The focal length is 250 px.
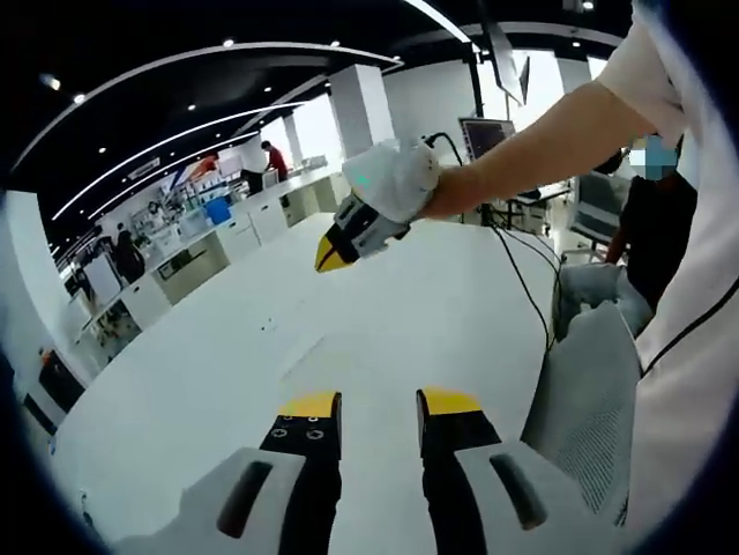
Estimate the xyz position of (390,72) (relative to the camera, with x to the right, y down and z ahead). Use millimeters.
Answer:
(317, -4297, 3755)

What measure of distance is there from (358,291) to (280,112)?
6.637m

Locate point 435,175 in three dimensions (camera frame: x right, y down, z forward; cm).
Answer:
(5.0, -8.6, 18.7)

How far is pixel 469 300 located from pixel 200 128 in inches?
253.08

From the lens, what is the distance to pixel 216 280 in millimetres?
892

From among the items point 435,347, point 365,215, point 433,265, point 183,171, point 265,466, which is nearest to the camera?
point 265,466

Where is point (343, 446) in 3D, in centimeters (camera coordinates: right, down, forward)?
(-4.9, 25.6, 30.4)

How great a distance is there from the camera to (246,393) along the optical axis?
1.334 ft

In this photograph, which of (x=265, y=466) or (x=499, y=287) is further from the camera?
(x=499, y=287)

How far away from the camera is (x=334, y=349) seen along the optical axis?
0.481 metres

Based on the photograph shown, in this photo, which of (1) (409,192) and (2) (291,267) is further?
(2) (291,267)

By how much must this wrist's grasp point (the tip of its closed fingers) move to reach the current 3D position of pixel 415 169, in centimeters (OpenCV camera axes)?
(3.3, -13.5, 5.2)

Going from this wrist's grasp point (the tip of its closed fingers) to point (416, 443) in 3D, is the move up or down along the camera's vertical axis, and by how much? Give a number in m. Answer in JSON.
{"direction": "down", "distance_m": 0.190}

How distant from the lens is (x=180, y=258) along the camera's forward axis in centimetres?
376.4

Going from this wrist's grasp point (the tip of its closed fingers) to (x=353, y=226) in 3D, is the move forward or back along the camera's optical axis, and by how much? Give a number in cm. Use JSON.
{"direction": "forward", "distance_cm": 15.2}

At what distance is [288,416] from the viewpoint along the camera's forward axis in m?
0.081

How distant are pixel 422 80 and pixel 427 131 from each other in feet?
3.700

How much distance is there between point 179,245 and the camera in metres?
1.756

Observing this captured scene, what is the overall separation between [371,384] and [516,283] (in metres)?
0.416

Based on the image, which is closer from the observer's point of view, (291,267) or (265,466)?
(265,466)

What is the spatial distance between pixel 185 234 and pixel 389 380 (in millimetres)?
2641

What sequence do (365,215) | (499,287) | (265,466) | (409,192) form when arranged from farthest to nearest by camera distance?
(499,287) → (365,215) → (409,192) → (265,466)

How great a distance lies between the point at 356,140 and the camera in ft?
13.008

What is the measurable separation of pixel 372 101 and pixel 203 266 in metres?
4.234

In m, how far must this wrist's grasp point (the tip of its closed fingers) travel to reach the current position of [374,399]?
0.289

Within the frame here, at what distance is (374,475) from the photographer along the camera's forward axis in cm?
25.8

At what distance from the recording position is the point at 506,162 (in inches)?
8.27
